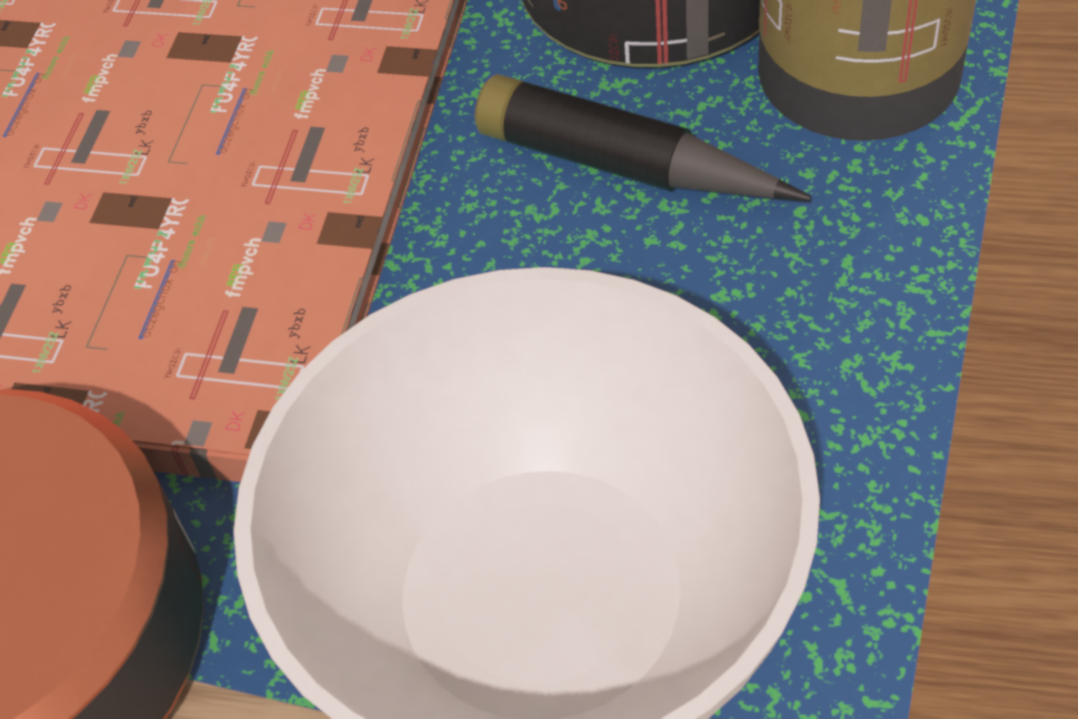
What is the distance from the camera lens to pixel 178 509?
1.108 feet

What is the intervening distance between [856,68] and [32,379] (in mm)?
201

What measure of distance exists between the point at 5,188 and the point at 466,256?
11.6 cm

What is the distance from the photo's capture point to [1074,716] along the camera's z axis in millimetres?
963

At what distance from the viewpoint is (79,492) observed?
30.0 cm

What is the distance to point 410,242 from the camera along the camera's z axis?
0.38m

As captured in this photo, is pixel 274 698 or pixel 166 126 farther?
pixel 166 126

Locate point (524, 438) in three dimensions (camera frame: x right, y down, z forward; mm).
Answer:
(-3, 17, 330)

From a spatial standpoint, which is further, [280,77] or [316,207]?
[280,77]

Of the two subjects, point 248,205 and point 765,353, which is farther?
point 248,205

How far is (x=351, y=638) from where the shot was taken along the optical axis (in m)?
0.30

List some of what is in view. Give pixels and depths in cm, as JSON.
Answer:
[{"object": "marker", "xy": [616, 141], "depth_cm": 37.2}]

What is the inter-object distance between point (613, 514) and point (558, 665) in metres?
0.04

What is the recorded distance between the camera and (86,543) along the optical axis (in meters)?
0.29

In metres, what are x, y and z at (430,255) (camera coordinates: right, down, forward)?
(-0.026, -0.025, 0.375)

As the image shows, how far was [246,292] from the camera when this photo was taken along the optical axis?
0.36 meters

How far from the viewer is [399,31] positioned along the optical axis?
407 mm

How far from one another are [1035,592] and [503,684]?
2.588ft
